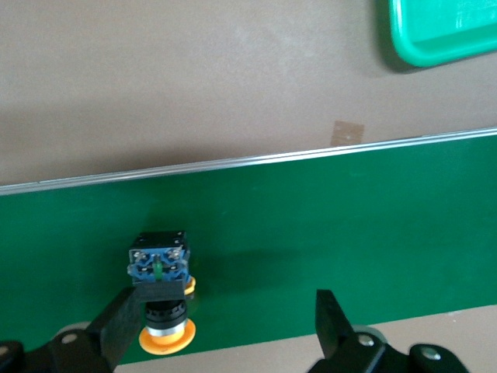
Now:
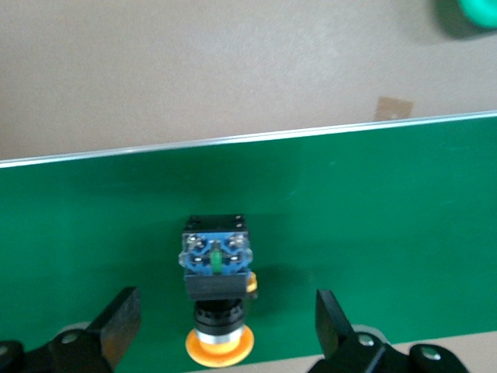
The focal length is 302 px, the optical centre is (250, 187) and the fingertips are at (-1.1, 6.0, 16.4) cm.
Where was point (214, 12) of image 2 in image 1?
[192, 53]
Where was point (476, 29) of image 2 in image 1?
[411, 66]
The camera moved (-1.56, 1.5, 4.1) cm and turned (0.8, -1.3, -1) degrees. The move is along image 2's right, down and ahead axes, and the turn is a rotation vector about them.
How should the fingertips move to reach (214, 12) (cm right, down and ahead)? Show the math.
In image 1: (192, 53)
Lens distortion: small
Without the rotation = (192, 53) rotated by (-0.8, 1.3, 1) degrees = (202, 58)
Disparity in y = 58 - 12 = 46 px
Pixels from centre = 58 - 187 = -129 px
Depth = (focal length · move down - pixels from centre · move ahead) / disparity = (302 · 1.5 - (-129) · 4.1) / 46 = (453 - (-528.9)) / 46 = 981.9 / 46 = 21.3 cm
Right of the camera ≈ -2.6 cm
Down from the camera ≈ -12.5 cm
From the fingertips = (right, down, depth) - fingertips = (-2.6, -12.5, 21.3) - (-1.1, 6.0, 16.4) = (-1.5, -18.5, 4.9) cm
Would the fingertips close on that exact spot? no
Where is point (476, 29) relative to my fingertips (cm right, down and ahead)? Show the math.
In image 1: (411, 66)
Lens distortion: small
Without the rotation = (411, 66) rotated by (-0.8, 1.3, 1) degrees = (421, 72)
Disparity in x = 421 - 476 = -55 px
Pixels from centre = 421 - 250 = 171 px
Depth = (focal length · move right - pixels from centre · move ahead) / disparity = (302 · (-1.56) - 171 · 4.1) / (-55) = (-471.12 - 701.1) / (-55) = -1172.22 / (-55) = 21.3 cm
Right of the camera ≈ 16.1 cm
Down from the camera ≈ -11.3 cm
From the fingertips = (right, down, depth) - fingertips = (16.1, -11.3, 21.3) - (-1.1, 6.0, 16.4) = (17.2, -17.3, 4.9) cm
Would the fingertips close on that exact spot? no
